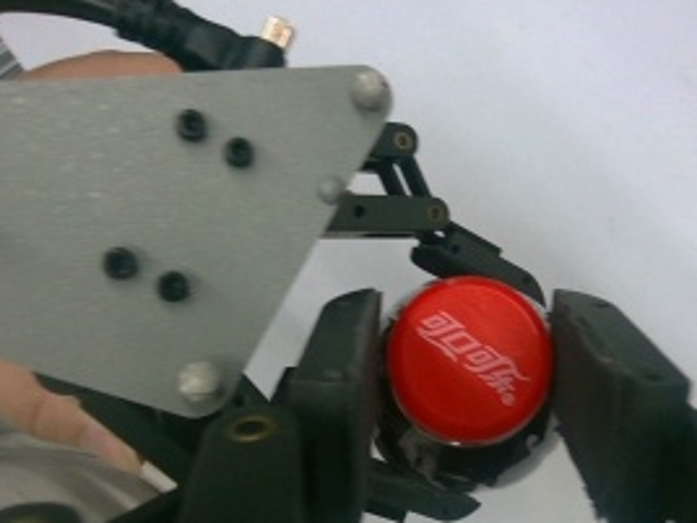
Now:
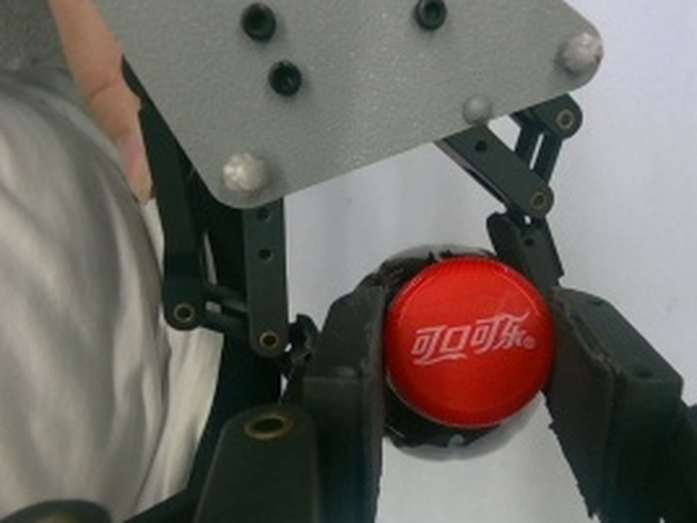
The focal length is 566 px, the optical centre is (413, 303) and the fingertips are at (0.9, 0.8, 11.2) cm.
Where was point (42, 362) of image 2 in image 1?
out of view
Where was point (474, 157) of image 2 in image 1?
[362, 222]
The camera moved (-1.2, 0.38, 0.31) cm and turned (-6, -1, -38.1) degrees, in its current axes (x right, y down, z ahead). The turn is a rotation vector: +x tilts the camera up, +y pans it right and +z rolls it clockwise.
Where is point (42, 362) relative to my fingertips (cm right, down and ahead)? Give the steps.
In image 1: out of view, so can't triangulate
Depth: about 27.0 cm
Right of the camera = (x - centre x) * depth / focal length = (42 - 413) * 27.0 / 566 = -17.7 cm
Down from the camera = (y - centre y) * depth / focal length = (362 - 303) * 27.0 / 566 = 2.8 cm
Offset = (right, down, depth) - fingertips = (-17.7, 2.8, 27.0) - (0.9, 0.8, 11.2) = (-18.6, 2.0, 15.8) cm
Between the fingers? no
